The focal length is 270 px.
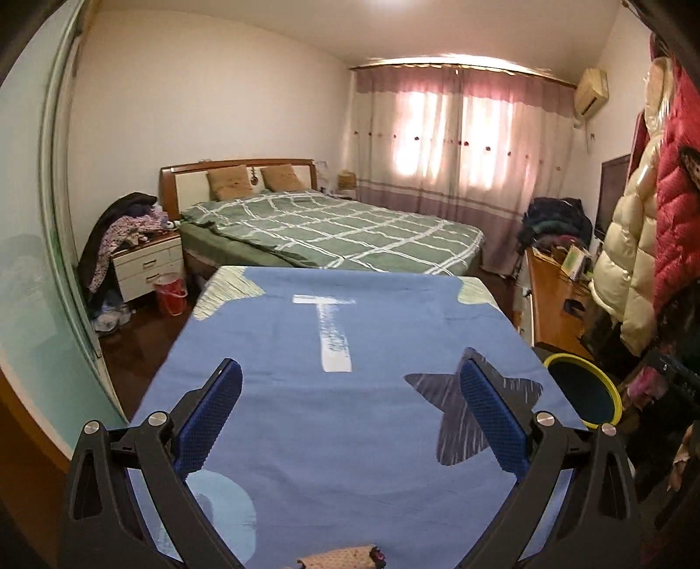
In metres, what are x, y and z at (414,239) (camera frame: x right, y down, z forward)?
(0.426, -0.311, 1.661)

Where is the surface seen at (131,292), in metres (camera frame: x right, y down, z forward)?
(-1.566, 0.030, 1.498)

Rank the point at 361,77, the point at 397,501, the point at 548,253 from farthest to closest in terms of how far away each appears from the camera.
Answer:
the point at 361,77 > the point at 548,253 > the point at 397,501

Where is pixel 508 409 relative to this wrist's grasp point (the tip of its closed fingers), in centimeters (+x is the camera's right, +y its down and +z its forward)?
(5.3, 0.4, -6.1)

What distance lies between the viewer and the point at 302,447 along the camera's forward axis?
0.800 ft

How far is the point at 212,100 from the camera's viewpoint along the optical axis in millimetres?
1851

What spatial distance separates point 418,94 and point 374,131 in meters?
0.81

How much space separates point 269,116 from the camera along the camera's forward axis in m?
2.42

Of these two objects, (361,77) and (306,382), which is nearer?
(306,382)

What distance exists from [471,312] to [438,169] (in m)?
2.95

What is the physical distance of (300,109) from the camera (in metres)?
2.70

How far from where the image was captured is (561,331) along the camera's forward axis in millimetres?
784

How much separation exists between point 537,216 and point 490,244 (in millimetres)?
753

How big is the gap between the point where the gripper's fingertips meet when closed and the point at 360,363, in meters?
0.25

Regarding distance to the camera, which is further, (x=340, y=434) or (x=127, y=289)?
(x=127, y=289)

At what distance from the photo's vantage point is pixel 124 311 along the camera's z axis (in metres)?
1.47

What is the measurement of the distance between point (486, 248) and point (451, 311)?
2.74 m

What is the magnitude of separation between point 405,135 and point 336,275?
3.18 meters

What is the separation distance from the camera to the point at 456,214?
116.25 inches

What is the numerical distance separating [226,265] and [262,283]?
1105mm

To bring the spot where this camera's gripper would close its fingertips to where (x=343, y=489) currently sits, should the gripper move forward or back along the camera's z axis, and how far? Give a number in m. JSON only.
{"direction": "forward", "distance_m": 0.073}

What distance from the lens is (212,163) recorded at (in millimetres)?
2086

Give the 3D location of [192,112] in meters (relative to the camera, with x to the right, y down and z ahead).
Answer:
(-1.398, -1.595, 1.747)

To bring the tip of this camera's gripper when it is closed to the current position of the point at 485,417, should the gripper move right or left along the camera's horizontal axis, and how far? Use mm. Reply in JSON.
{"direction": "right", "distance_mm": 51}

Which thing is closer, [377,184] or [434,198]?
[434,198]

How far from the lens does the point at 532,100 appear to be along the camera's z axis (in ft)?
6.29

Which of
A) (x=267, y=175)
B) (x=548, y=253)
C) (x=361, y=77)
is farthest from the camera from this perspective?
(x=361, y=77)
